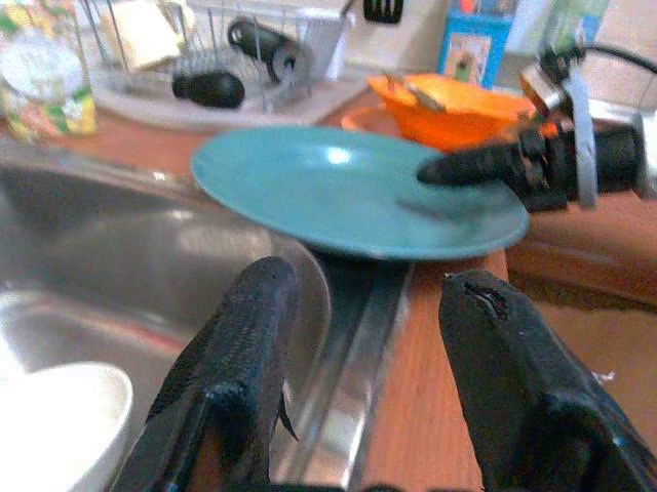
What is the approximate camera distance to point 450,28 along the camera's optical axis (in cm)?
65.2

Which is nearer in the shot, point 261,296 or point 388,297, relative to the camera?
point 261,296

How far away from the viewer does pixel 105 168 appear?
0.352 m

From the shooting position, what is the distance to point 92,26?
0.511 m

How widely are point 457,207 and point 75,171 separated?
0.311 m

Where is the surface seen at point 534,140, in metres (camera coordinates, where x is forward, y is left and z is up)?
(0.274, -0.134, 0.070)

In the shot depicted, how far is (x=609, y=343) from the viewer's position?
15.41 inches

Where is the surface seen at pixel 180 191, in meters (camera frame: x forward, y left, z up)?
(0.329, 0.121, 0.044)

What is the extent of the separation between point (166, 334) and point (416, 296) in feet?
0.830

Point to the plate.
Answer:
[339,190]

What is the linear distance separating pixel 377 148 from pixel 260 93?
0.246 metres

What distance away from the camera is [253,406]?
6.1 centimetres

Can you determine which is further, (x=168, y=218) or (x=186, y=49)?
(x=186, y=49)

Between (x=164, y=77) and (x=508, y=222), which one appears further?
(x=164, y=77)

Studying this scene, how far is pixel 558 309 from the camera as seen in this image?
1.270 ft

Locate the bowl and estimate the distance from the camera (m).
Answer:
[56, 410], 0.313 m

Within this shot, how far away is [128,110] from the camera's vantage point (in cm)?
45.7

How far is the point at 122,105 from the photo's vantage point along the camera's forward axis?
1.530 ft

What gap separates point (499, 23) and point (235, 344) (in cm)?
72.1
